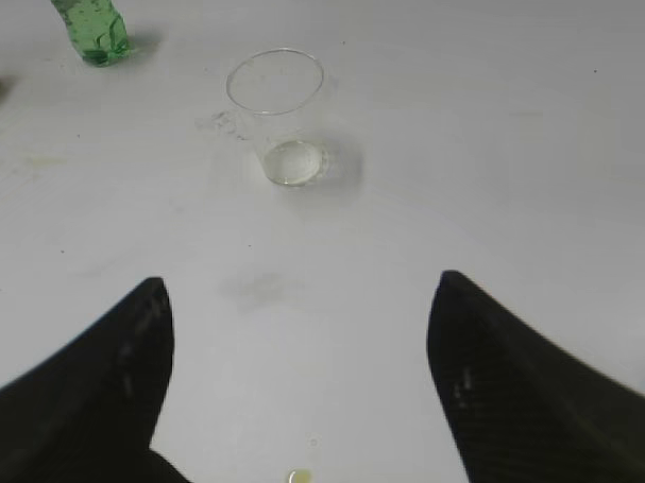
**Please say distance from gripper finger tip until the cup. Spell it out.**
Three hundred fifteen millimetres

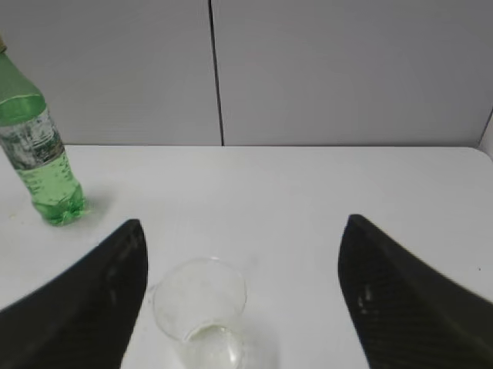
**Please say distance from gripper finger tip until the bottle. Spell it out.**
Three hundred seventy-five millimetres

